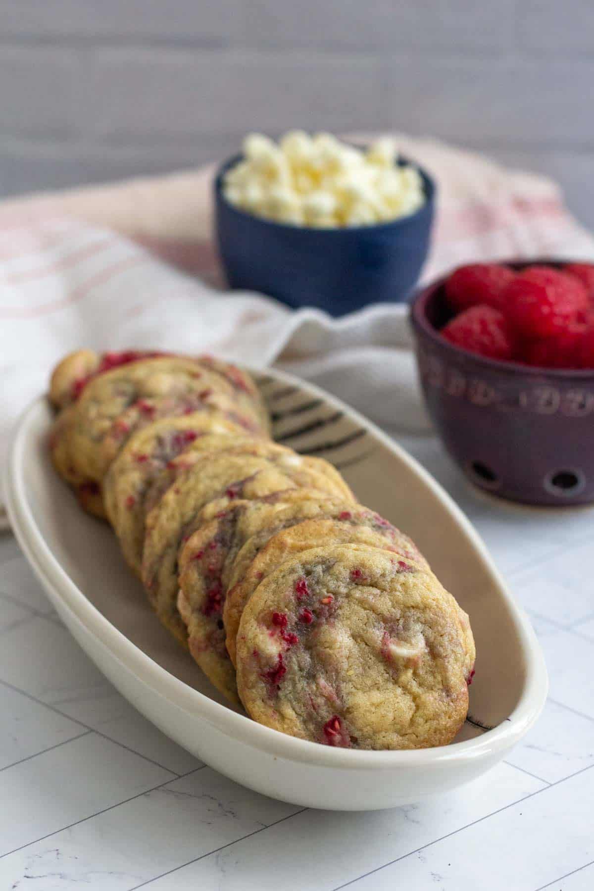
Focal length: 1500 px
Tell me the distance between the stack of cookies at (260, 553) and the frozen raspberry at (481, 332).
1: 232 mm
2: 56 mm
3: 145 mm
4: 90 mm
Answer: 3: 145 mm
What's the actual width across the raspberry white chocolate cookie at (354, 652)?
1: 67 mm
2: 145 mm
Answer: 1: 67 mm
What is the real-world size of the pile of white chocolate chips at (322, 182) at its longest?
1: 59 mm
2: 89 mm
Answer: 2: 89 mm
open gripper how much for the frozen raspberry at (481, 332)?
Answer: 17 mm
